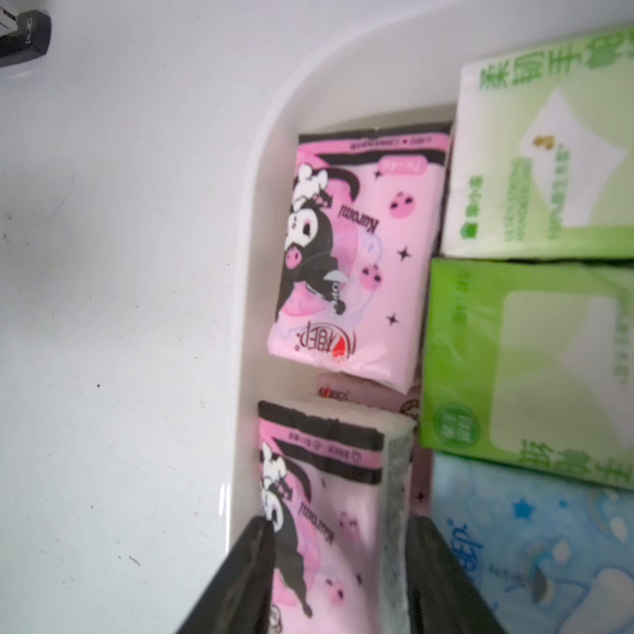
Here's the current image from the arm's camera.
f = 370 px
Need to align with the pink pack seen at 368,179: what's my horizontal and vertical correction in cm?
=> That's 1.1 cm right and 7.6 cm up.
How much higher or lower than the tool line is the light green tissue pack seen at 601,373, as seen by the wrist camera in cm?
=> A correction of 4.1 cm up.
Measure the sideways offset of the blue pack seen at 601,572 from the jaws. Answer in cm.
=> Close to 6.3 cm right.
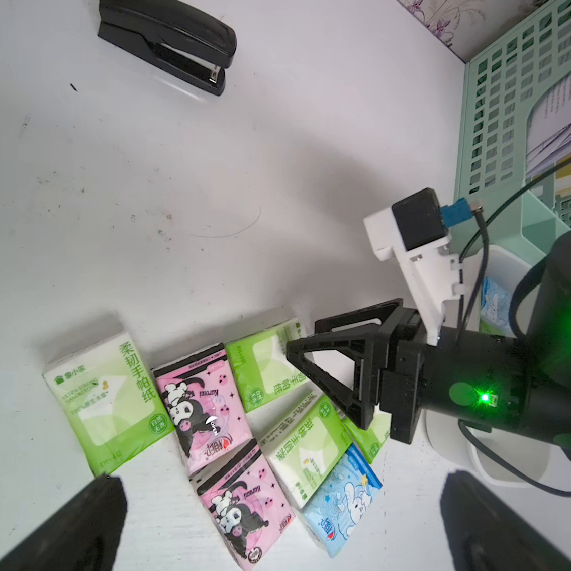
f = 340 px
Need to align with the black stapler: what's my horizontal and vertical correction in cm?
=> That's 10.4 cm left and 14.4 cm up.
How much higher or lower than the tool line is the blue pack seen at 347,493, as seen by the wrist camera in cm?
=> A correction of 18.8 cm down.
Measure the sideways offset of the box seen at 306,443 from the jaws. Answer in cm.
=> Close to 1.8 cm right.
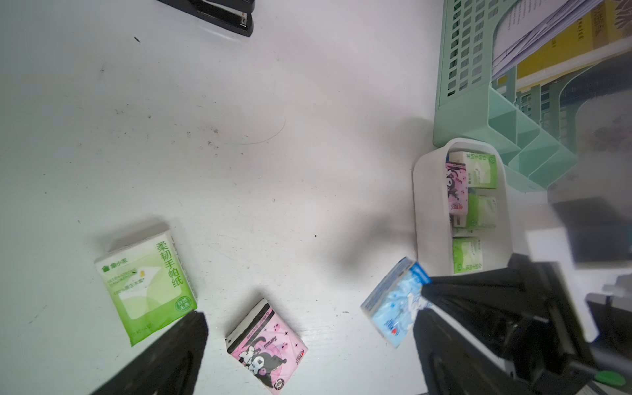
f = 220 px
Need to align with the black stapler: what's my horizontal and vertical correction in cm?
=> That's 9.6 cm left and 14.7 cm up.
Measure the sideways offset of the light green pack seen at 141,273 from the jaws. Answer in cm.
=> Close to 14.4 cm left.
